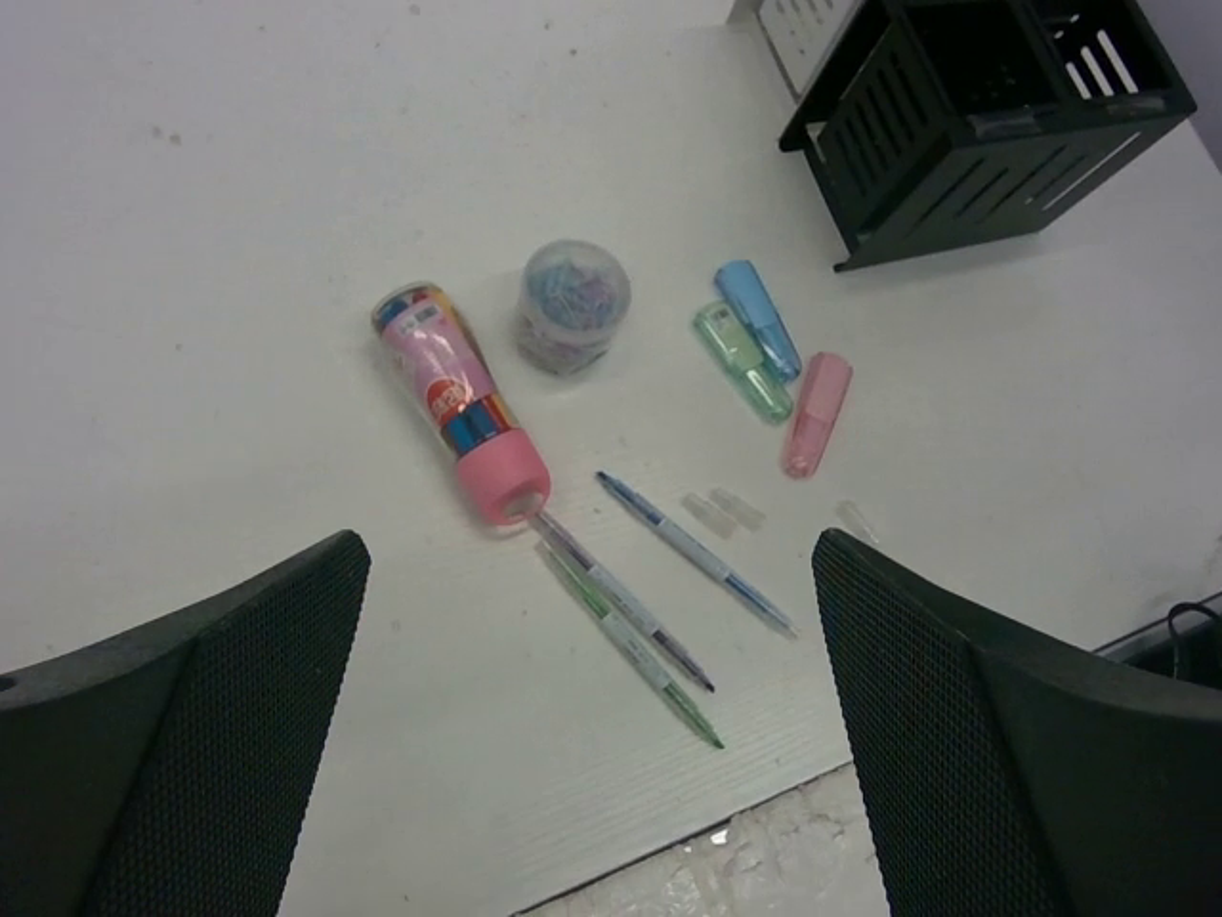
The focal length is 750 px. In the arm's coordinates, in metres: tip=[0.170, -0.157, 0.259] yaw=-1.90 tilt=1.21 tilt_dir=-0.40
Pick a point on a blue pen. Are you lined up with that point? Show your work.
Blue pen: at (715, 568)
Spot straight below the gripper: (501, 684)
Gap right in the picture ≈ 0.115 m
Gap up in the picture ≈ 0.063 m
Picture right, in the arm's axes = (cos(yaw), sin(yaw)) = (cos(-1.90), sin(-1.90)) = (-0.323, -0.946)
Picture up, in the arm's axes = (-sin(yaw), cos(yaw)) = (0.946, -0.323)
Move = gap right × picture right + gap up × picture up = 0.115 × (-0.323, -0.946) + 0.063 × (0.946, -0.323) = (0.022, -0.129) m
Target = tip + move = (0.170, -0.157) + (0.022, -0.129) = (0.192, -0.286) m
Length of the move = √(0.022² + (-0.129)²) = 0.131 m
Lined up (within 0.02 m)? 0.131 ≥ 0.02, so no
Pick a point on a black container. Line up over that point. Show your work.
Black container: at (1033, 115)
Spot straight below the gripper: (501, 684)
Gap right in the picture ≈ 0.266 m
Gap up in the picture ≈ 0.296 m
Picture right, in the arm's axes = (cos(yaw), sin(yaw)) = (cos(-1.90), sin(-1.90)) = (-0.323, -0.946)
Picture up, in the arm's axes = (-sin(yaw), cos(yaw)) = (0.946, -0.323)
Move = gap right × picture right + gap up × picture up = 0.266 × (-0.323, -0.946) + 0.296 × (0.946, -0.323) = (0.194, -0.347) m
Target = tip + move = (0.170, -0.157) + (0.194, -0.347) = (0.364, -0.504) m
Length of the move = √(0.194² + (-0.347)²) = 0.398 m
Already lined up (within 0.02 m)? 0.398 ≥ 0.02, so no
